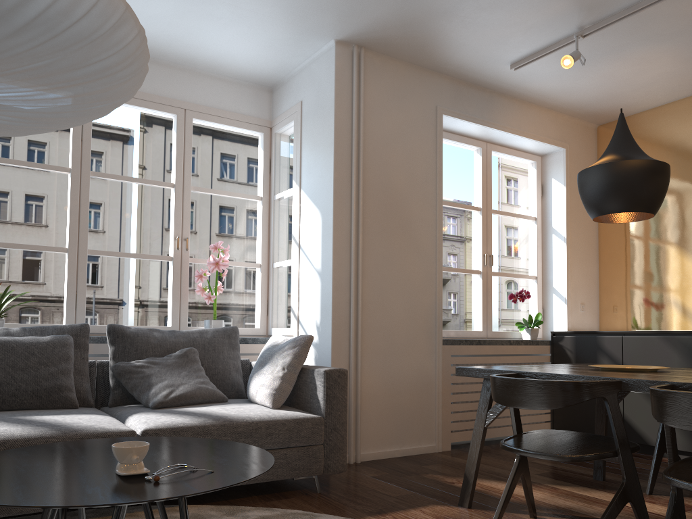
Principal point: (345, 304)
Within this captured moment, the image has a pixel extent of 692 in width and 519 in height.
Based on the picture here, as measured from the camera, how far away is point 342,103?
157 inches

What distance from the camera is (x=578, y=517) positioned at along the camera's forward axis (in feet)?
9.07

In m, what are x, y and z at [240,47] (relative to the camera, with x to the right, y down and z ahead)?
(-0.72, -1.76, 4.08)

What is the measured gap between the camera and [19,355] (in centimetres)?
303

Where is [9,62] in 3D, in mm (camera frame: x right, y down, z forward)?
(-806, -580, 1433)

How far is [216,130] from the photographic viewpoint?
5356 cm

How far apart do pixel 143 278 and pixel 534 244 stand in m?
42.8

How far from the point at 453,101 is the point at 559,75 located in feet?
2.61

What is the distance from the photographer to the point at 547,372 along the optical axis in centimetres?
255

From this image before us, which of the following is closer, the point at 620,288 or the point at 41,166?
the point at 41,166

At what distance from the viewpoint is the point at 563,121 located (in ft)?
17.2

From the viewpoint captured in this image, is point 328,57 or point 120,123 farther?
point 120,123

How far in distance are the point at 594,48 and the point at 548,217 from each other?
5.32ft

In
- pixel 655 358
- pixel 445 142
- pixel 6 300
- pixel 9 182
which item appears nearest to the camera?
pixel 6 300

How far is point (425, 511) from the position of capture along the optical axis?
9.30 ft

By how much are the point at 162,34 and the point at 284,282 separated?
87.0 feet

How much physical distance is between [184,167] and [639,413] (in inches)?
148

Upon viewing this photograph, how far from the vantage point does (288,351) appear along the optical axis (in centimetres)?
334

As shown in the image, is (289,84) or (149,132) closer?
(289,84)

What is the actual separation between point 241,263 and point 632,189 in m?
2.82

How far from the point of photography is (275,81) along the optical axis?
4620 millimetres

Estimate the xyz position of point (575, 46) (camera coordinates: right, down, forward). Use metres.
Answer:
(1.46, -1.64, 3.80)

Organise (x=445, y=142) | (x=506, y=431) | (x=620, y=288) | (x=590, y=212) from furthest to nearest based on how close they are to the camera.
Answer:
(x=445, y=142) > (x=620, y=288) > (x=506, y=431) > (x=590, y=212)
